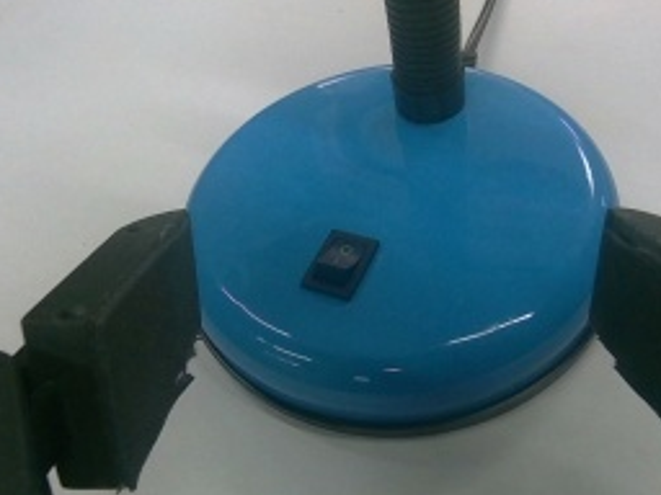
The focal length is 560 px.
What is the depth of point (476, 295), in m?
0.149
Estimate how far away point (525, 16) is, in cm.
27.1
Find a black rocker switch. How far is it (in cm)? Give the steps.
Position in the image: (342, 259)
Edge pixels: (319, 253), (363, 275)
Size in the image = sqrt((363 - 319)^2 + (275 - 253)^2) = 49 px
Physical size: about 1.4 cm
Distance = focal length * physical size / size in the image = 560 * 1.4 / 49 = 16.0 cm
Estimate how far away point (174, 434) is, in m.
0.161
